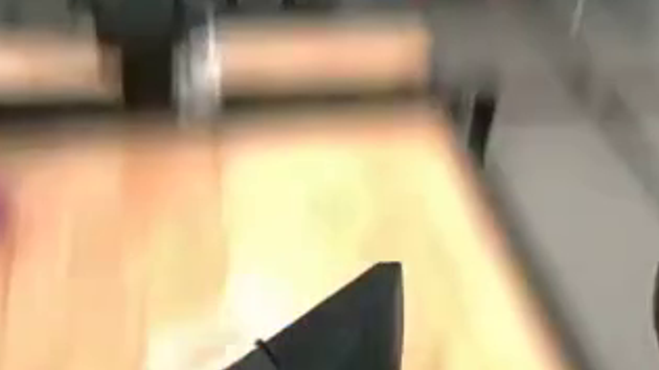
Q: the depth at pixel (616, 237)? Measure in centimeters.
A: 186.9 centimeters
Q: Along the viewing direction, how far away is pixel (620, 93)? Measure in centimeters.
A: 231.7 centimeters
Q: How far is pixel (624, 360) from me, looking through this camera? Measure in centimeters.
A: 161.0 centimeters
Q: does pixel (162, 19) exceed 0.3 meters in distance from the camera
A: Yes
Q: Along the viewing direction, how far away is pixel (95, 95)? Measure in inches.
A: 30.6 inches
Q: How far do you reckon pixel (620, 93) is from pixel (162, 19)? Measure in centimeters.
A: 201.5 centimeters
